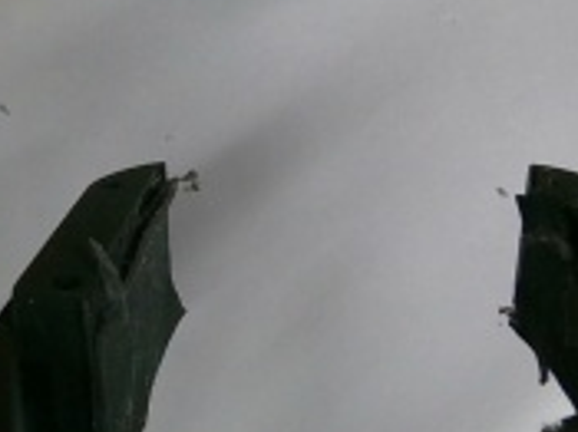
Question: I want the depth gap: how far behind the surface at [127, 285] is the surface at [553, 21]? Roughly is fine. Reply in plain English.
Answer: Around 135 mm, I think.

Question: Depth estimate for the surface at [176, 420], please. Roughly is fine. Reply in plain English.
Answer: Depth: 173 mm.

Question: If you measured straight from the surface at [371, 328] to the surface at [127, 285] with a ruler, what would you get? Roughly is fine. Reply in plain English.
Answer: approx 115 mm

